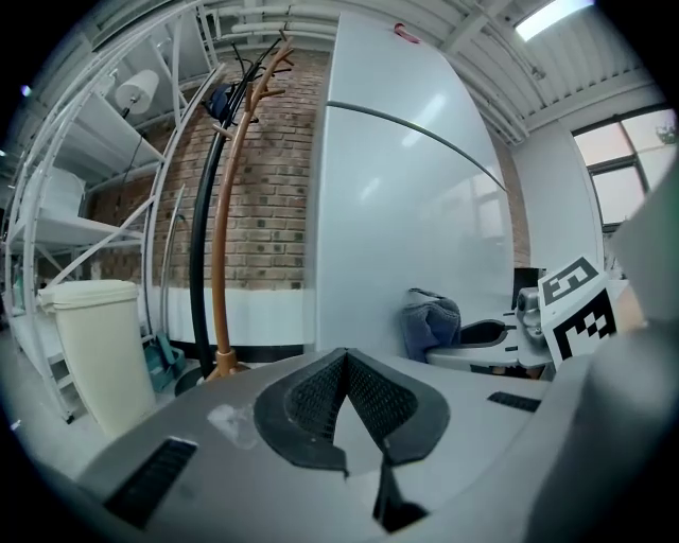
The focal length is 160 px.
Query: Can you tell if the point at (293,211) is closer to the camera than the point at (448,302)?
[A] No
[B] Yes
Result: [A] No
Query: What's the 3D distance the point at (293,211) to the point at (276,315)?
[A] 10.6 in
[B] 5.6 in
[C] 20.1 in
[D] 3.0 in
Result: [C] 20.1 in
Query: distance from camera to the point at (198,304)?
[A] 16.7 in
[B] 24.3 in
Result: [A] 16.7 in
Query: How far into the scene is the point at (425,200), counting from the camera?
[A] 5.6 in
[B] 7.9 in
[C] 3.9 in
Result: [B] 7.9 in
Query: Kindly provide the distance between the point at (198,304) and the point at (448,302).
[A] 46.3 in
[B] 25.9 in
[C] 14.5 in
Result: [B] 25.9 in
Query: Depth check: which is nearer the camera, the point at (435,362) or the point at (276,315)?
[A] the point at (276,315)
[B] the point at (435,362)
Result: [B] the point at (435,362)
